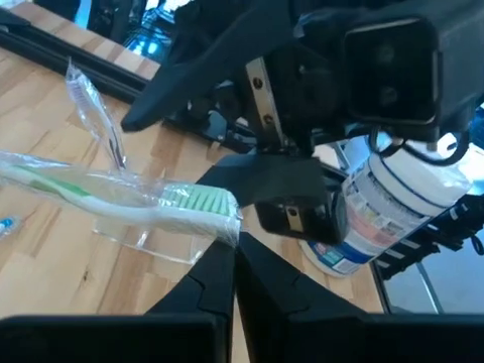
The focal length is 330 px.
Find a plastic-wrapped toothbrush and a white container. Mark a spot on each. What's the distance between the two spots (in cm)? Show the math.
Plastic-wrapped toothbrush: at (88, 99), depth ~ 27.2 cm
White container: at (399, 191), depth ~ 37.9 cm
Gap across the image ~ 33.5 cm
Depth gap = 37.9 - 27.2 = 10.7 cm
Distance = sqrt(gap across the image**2 + depth gap**2) = sqrt(33.5**2 + 10.7**2) = 35.2 cm
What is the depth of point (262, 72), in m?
0.17
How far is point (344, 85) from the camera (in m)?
0.16
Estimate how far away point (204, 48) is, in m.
0.15
